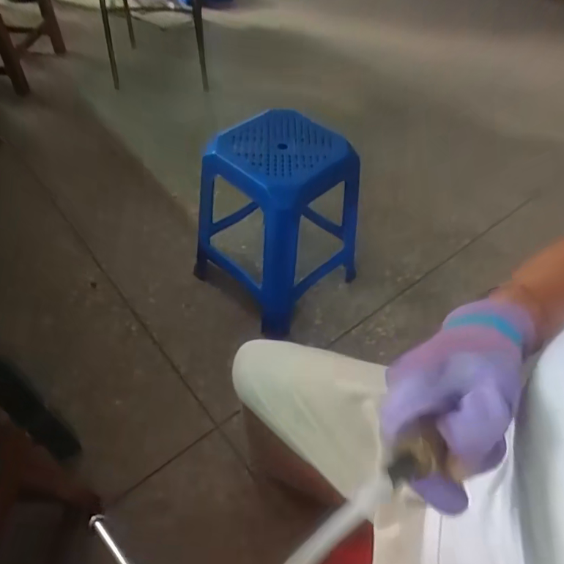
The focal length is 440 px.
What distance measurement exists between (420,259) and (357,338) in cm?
45.7

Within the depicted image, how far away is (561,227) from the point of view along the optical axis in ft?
5.258

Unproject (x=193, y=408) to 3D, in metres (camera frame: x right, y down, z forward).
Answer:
(-0.215, 0.305, 1.063)

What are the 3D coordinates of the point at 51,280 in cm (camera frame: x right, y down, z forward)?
(-66.8, -0.5, 127.8)

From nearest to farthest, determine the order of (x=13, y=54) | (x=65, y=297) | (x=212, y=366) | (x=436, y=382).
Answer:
(x=436, y=382) < (x=212, y=366) < (x=65, y=297) < (x=13, y=54)

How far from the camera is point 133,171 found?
1.482 meters

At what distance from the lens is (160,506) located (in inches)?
34.70

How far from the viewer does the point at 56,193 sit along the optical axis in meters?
1.386

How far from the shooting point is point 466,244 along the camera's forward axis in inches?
54.51

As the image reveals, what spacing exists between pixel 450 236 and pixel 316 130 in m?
0.726

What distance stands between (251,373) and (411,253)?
39.96 inches

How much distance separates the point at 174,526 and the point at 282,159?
0.759 m

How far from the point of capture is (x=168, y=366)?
1106 millimetres

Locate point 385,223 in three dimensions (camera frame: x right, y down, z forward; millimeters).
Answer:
(320, -180, 1362)

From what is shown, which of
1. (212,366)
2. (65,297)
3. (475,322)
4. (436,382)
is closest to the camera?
(436,382)

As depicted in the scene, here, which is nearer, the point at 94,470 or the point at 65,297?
the point at 94,470

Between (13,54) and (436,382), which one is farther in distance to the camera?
(13,54)

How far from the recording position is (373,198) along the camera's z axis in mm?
1283

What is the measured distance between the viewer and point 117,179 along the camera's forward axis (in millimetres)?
1400

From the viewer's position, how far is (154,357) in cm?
112.3

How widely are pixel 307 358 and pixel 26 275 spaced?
1.041 meters

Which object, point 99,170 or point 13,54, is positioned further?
point 13,54

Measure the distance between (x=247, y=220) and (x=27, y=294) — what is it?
2.140 feet
